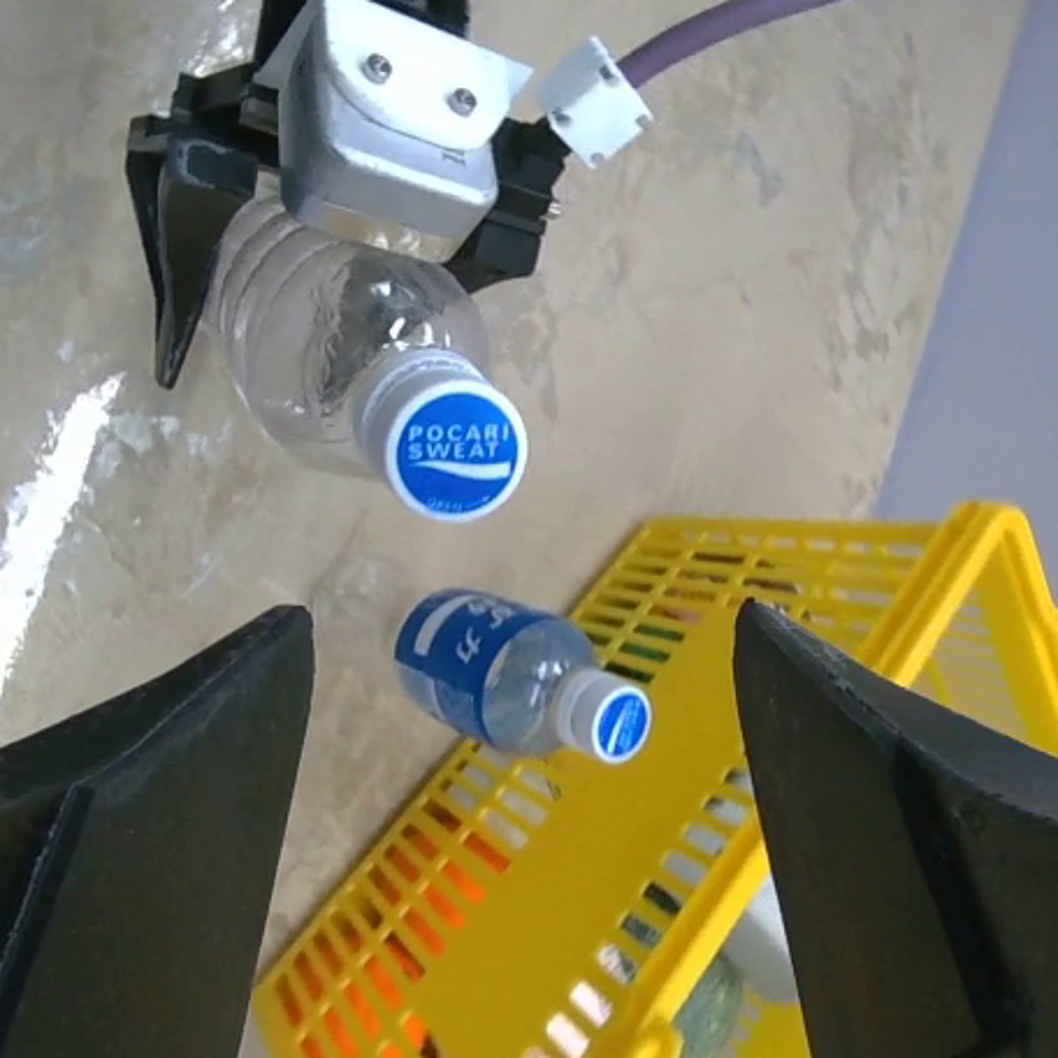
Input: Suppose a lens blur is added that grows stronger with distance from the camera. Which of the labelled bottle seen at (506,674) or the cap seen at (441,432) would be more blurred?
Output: The labelled bottle
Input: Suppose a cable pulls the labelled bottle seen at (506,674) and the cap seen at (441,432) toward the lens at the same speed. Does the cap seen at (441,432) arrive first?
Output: Yes
